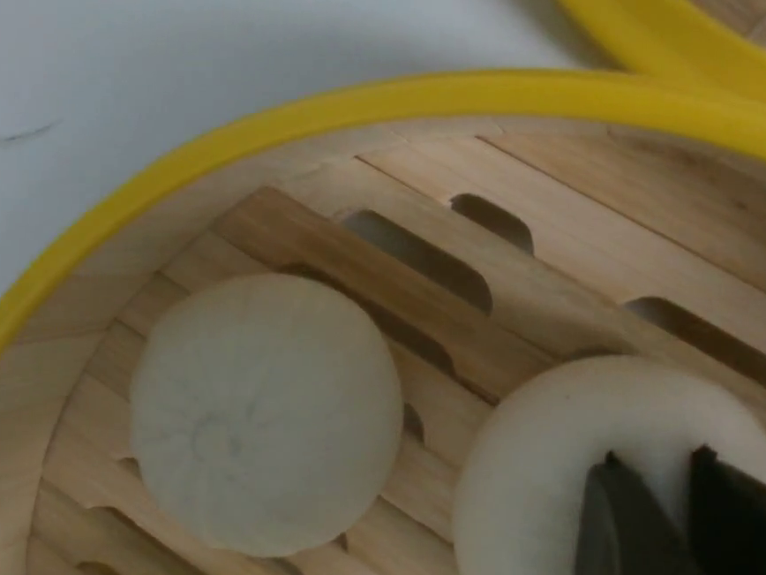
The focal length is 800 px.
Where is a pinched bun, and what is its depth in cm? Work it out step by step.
Position in the image: (536, 494)
Opposite edges: (459, 572), (728, 393)
Apparent size = √((728 - 459)² + (572 - 393)²) = 323 px
Real size ≈ 5.5 cm
Distance = focal length · real size / apparent size = 800 · 5.5 / 323 = 13.6 cm
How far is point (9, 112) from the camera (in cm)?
23.7
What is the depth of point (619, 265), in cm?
15.0
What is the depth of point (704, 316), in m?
0.15
